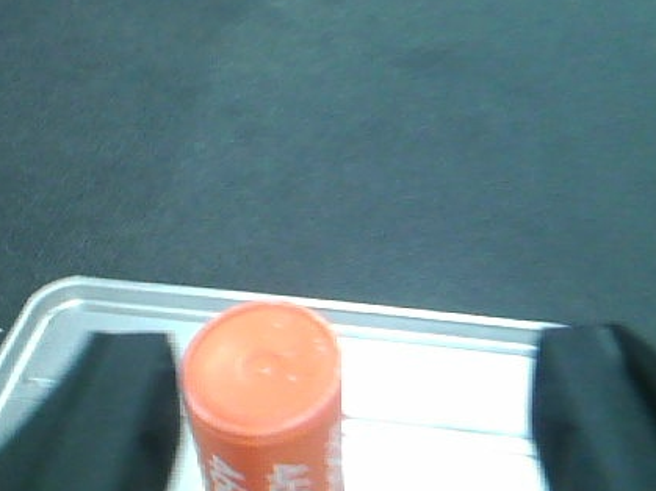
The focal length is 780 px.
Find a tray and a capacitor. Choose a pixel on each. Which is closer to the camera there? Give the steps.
Tray: pixel (472, 397), depth: about 29.6 cm
Capacitor: pixel (265, 437), depth: about 19.9 cm
Compare the depths: 19.9 < 29.6
Answer: capacitor
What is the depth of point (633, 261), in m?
0.351
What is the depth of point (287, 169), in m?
0.399
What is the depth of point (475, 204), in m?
0.380
